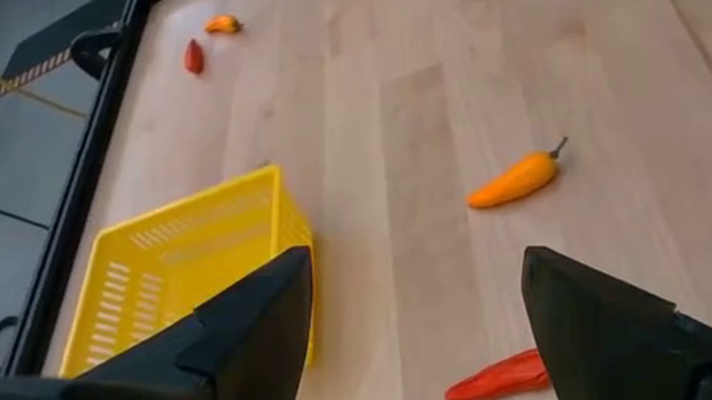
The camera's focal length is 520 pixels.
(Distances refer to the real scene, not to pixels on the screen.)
**Question:** need distance pixel [561, 200] to pixel [539, 98]
A rough figure will do.
**Answer:** ~70 mm

**Question:** Distance from camera: which is greater, pixel [26, 236] or pixel [534, 176]?
**Answer:** That's pixel [26, 236].

**Question:** Could you work out the distance between pixel [521, 254] and pixel [534, 176]? A rough figure will do.
**Answer:** Close to 42 mm.

